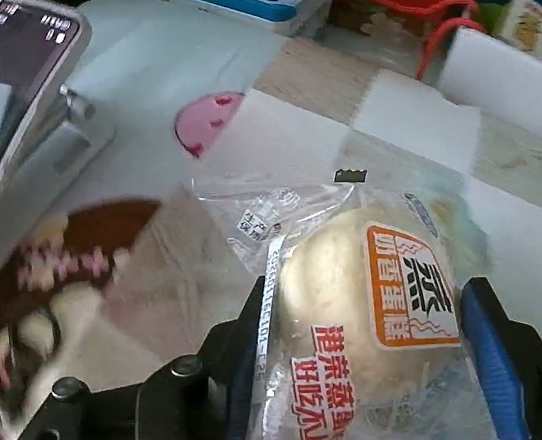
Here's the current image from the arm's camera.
> Pixel x=358, y=340 or the checkered tablecloth at x=508, y=148: which one is nearer the camera? Reply in plain English.
That's pixel x=358, y=340.
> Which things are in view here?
A plastic-wrapped cream-colored item, black gripper fingers, a patterned covering, a silvery-grey object and a red object.
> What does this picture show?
A gripper with black fingers is around a clear plastic-wrapped, cream-colored item with red printing, above a surface with a patterned covering.
> Give me the range from the camera to the point at x=62, y=152. Reply in plain English.
It's roughly 191 millimetres from the lens.
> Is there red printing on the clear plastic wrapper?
Yes, there is.
